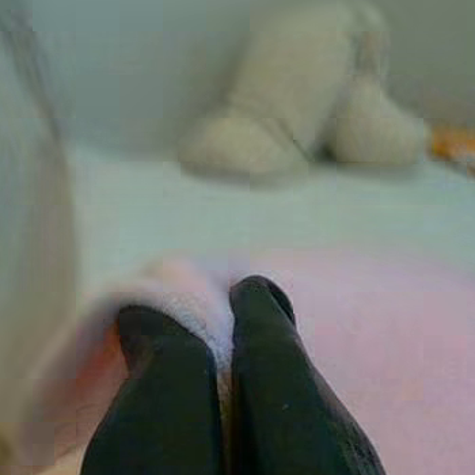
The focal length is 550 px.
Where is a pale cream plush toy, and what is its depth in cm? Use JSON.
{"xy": [308, 92], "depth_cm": 96.0}
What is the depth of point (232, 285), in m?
0.100
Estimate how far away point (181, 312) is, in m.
0.084
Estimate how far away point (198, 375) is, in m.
0.071
